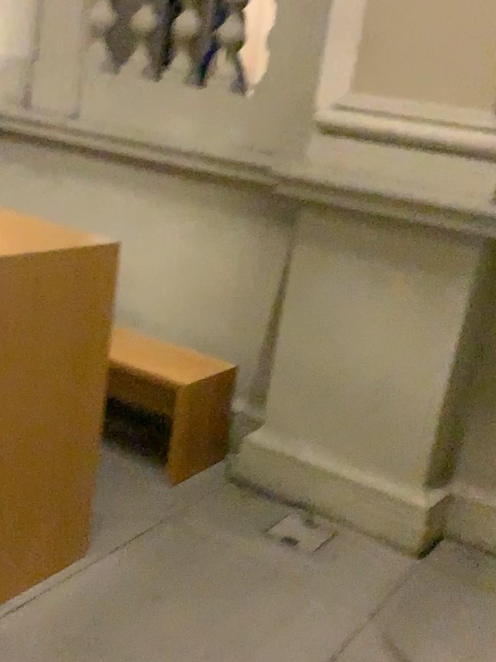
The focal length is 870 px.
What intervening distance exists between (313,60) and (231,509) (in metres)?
1.86

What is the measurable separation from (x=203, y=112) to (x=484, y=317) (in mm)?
1627

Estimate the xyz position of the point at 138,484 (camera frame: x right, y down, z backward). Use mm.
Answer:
(-448, 626, -3506)

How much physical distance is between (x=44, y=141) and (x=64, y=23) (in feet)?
2.06

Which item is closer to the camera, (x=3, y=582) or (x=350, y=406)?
(x=3, y=582)

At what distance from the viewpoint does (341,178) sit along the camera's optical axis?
3193mm

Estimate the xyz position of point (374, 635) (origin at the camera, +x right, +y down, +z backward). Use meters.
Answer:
(0.40, 0.97, -2.77)

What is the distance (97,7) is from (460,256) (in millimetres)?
2269

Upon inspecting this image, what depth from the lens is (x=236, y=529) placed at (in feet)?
10.8

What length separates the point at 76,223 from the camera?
4245mm

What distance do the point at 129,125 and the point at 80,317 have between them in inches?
74.2

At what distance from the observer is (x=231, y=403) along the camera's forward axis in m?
3.80

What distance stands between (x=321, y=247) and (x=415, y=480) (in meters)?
0.94

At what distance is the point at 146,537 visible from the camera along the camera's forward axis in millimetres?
3099

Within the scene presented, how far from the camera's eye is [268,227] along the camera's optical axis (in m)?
3.69

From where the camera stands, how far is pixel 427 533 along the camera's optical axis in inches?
130

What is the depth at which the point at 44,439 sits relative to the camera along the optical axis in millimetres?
2567

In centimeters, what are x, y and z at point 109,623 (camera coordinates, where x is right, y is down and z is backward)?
(-42, 88, -258)

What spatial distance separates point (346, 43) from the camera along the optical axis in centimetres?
322
